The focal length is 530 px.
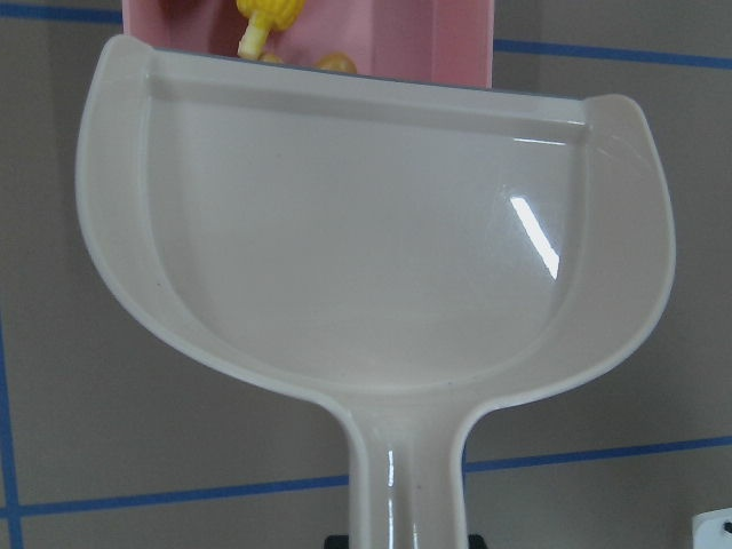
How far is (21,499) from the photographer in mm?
454

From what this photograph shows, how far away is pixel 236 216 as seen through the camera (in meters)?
0.222

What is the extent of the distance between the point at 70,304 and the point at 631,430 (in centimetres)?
55.5

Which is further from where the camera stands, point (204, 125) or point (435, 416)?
point (204, 125)

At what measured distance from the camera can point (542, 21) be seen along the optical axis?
50.2 centimetres

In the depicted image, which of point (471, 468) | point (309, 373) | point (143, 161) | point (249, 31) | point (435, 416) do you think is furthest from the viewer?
point (471, 468)

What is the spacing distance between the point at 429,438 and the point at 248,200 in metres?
0.128

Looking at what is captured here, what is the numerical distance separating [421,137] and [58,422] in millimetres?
408

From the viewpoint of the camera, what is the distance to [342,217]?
0.751 ft

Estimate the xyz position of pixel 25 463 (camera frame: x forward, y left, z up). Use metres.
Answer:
(0.457, 0.294, -0.161)

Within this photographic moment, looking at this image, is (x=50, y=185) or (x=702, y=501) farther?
(x=702, y=501)

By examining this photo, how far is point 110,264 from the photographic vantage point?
16.0 cm

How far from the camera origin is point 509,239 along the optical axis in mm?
241

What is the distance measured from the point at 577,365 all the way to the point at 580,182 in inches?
4.28

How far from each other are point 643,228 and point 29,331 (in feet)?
1.528

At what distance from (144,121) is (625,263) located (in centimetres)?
21.0

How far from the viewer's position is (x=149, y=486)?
47.4cm

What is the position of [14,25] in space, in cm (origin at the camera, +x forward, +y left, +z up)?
(43.1, 28.8, 20.6)

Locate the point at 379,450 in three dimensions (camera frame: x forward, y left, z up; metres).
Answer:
(0.147, -0.003, -0.048)

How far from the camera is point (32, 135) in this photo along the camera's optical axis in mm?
439

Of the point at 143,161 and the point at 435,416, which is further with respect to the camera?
the point at 143,161

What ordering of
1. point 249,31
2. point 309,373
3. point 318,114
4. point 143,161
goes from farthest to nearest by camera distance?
point 249,31
point 318,114
point 143,161
point 309,373

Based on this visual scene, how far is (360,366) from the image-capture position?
0.198m
